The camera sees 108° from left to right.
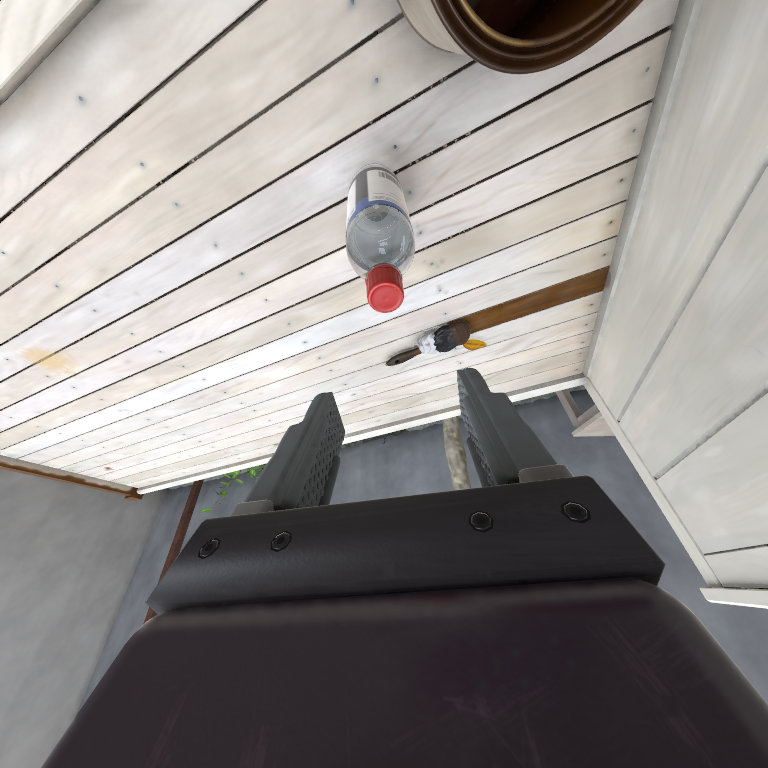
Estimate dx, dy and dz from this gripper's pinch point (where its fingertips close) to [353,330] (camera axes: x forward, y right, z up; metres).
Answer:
(0.445, -0.074, 0.127)

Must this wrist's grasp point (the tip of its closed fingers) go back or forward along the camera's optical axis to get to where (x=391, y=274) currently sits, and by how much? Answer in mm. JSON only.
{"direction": "forward", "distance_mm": 90}

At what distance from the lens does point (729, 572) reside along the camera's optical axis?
1.471 feet

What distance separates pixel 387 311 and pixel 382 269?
0.121 feet

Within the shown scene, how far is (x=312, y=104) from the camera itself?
0.32 metres

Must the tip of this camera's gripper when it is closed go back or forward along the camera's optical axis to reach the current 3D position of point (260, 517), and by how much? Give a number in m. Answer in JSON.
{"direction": "back", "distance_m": 0.085}

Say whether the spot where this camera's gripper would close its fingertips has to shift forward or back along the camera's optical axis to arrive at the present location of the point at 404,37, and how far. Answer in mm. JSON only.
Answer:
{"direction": "forward", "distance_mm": 133}

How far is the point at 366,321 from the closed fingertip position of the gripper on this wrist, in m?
0.45

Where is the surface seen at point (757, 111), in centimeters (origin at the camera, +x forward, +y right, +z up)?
(24.8, 33.7, 24.6)

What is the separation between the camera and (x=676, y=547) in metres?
1.21

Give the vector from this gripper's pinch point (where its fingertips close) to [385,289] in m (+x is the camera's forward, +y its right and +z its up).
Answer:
(0.088, -0.006, 0.093)

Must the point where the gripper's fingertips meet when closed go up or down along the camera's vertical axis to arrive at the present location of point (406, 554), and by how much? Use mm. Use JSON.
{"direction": "down", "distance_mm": 22}

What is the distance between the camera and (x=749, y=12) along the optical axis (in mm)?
234

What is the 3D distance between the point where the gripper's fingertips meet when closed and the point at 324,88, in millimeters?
386

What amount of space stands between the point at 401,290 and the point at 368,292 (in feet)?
0.10

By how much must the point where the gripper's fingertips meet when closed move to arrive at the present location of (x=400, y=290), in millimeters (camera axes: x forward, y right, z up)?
(89, 7, 93)

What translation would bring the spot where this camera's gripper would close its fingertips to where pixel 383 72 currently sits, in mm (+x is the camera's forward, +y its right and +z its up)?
(151, -8, 355)

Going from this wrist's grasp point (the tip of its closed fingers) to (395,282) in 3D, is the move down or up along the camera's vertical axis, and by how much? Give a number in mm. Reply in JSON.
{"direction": "up", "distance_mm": 98}

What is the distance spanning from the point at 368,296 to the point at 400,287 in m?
0.03

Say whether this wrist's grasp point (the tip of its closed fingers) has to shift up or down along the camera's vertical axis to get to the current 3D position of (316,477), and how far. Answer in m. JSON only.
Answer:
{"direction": "down", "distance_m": 0.027}
